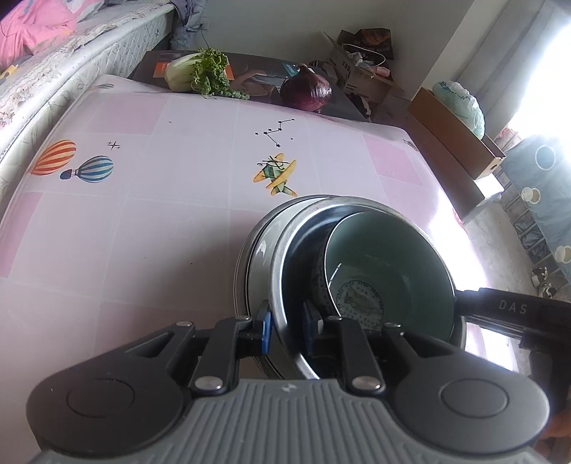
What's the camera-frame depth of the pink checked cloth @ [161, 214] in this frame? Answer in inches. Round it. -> 9 inches
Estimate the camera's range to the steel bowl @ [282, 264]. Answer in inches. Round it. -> 6 inches
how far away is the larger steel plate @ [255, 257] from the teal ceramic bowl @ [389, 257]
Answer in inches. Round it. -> 4 inches
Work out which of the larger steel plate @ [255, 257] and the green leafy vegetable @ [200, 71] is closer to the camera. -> The larger steel plate
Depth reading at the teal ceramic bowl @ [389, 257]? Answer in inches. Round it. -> 8 inches
